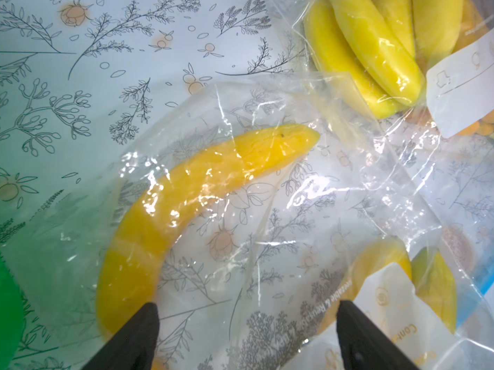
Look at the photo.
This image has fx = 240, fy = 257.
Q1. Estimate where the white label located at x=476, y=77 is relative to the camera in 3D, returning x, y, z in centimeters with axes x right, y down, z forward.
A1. (17.1, -7.0, 17.3)

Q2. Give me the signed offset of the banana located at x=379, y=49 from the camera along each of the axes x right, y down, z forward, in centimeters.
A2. (9.8, -8.9, 17.2)

